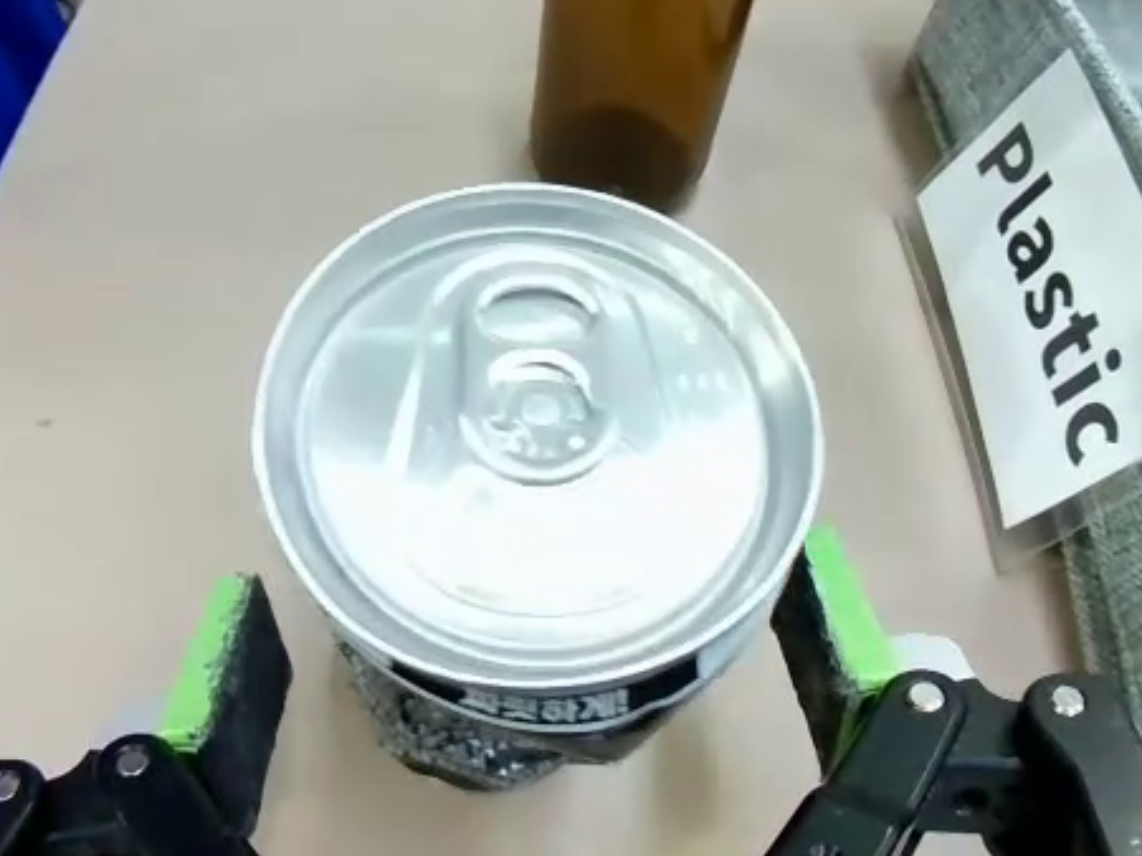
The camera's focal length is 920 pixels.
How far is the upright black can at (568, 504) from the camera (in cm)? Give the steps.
Real size ~ 5.7 cm
Opposite edges: (411, 203), (676, 711)
Apparent size = sqrt((676 - 411)**2 + (711 - 203)**2) = 573 px
Depth = focal length * real size / apparent size = 920 * 5.7 / 573 = 9.2 cm
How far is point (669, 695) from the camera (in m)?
0.078
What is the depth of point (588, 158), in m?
0.248
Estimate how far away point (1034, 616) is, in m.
0.199
